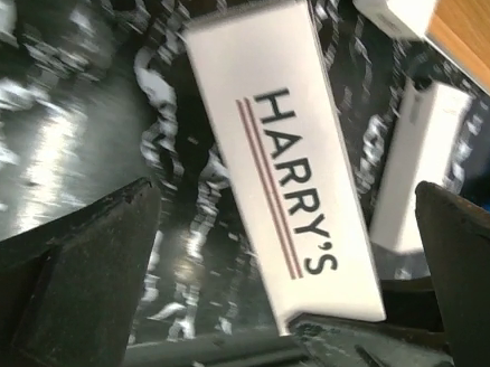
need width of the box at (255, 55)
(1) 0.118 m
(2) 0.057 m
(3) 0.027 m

2

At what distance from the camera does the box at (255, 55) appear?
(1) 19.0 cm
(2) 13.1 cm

1

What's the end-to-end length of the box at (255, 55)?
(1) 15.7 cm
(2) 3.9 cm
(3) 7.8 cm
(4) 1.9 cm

1

